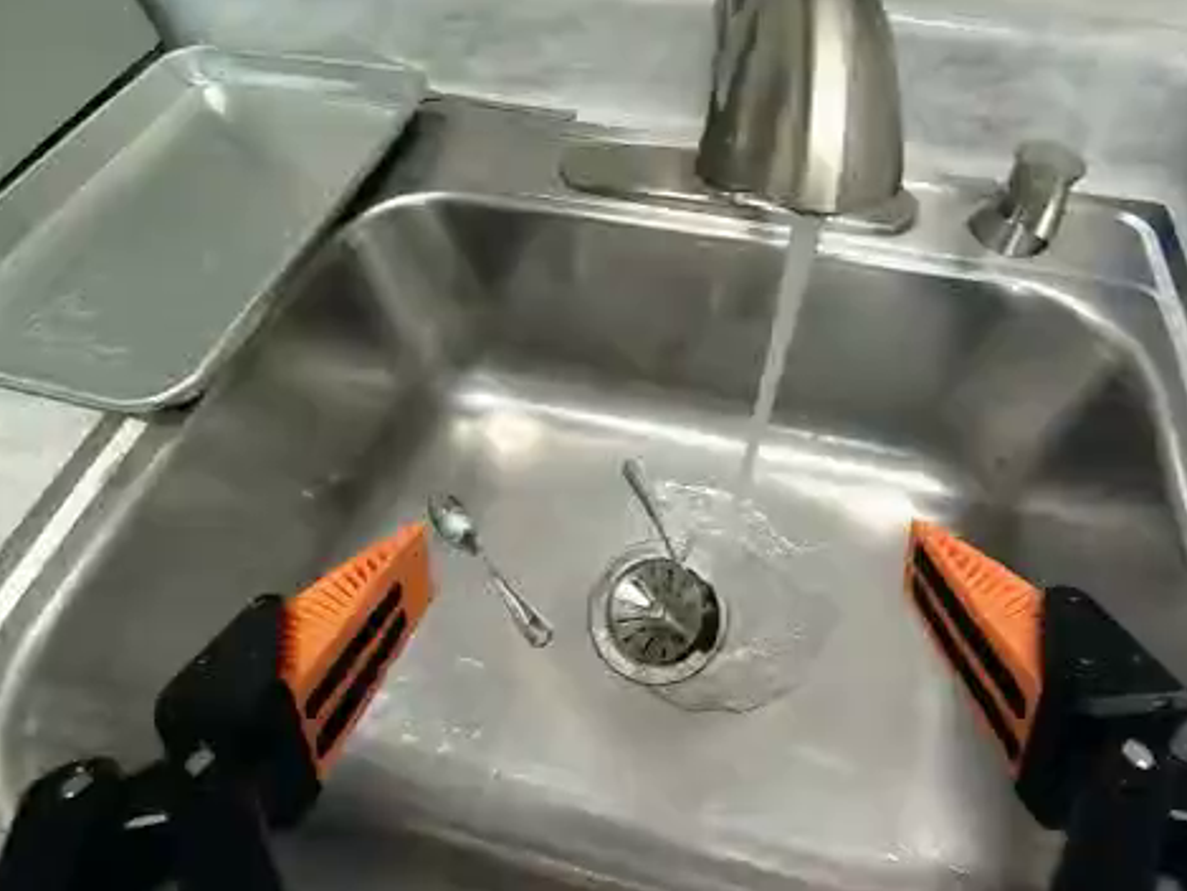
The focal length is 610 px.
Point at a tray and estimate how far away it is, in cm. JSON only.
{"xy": [173, 246], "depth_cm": 40.4}
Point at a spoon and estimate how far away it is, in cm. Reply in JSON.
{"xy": [454, 525], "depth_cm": 51.2}
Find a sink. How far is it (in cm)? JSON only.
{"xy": [287, 449], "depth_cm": 40.1}
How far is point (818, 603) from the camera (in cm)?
49.3
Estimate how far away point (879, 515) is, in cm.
52.3
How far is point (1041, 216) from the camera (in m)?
0.375
